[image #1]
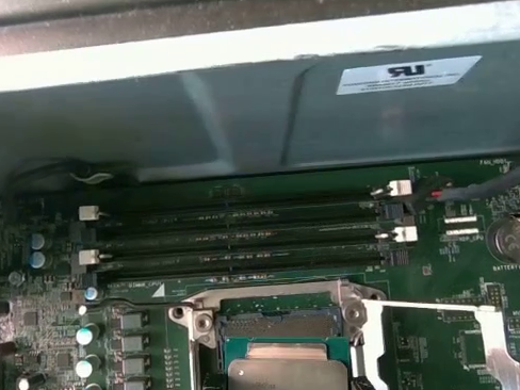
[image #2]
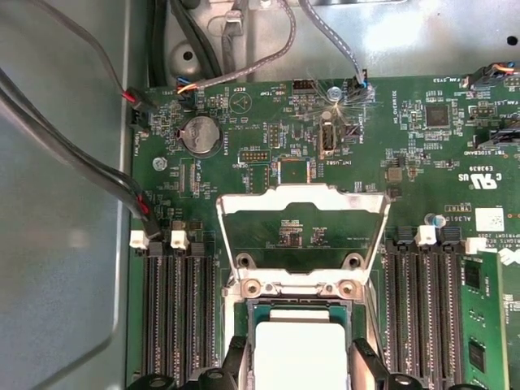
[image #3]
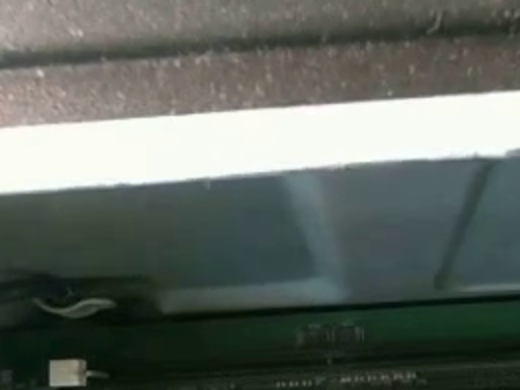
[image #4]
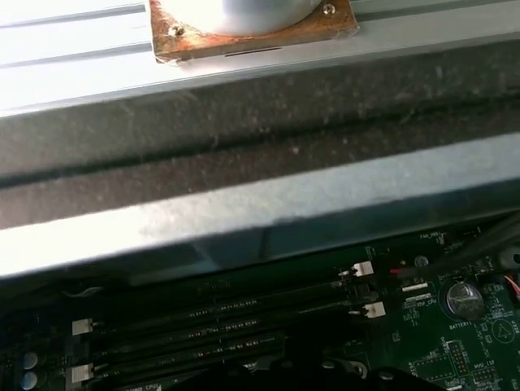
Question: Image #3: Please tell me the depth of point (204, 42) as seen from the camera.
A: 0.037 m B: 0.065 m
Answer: B: 0.065 m

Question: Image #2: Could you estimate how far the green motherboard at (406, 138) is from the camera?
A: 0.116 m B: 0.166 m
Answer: B: 0.166 m

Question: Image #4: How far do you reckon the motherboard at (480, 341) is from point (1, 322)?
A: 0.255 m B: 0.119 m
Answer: A: 0.255 m

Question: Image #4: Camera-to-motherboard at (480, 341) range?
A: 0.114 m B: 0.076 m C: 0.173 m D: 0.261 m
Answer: C: 0.173 m

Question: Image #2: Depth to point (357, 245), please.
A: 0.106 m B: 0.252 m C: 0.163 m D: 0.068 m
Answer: C: 0.163 m

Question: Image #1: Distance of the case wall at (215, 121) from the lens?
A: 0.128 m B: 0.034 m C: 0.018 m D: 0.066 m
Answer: A: 0.128 m

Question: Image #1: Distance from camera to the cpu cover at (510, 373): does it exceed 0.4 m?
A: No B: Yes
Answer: A: No

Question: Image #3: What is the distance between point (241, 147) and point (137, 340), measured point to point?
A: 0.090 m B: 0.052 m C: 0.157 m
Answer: C: 0.157 m

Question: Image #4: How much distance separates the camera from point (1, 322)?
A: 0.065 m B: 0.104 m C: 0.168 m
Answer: C: 0.168 m

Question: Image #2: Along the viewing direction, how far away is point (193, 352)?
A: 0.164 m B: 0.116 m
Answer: A: 0.164 m

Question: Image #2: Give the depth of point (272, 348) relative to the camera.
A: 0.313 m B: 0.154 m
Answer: B: 0.154 m

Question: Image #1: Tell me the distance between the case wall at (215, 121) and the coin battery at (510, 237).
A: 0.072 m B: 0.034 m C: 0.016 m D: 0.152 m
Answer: D: 0.152 m

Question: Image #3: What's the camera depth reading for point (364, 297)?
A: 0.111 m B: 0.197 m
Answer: B: 0.197 m

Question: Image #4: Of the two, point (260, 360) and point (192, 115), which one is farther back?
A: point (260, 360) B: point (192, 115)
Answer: A: point (260, 360)

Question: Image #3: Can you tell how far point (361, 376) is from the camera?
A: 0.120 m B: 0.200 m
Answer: B: 0.200 m

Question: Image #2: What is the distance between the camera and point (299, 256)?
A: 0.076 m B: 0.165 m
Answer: B: 0.165 m

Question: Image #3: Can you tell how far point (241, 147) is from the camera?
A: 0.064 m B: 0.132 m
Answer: A: 0.064 m

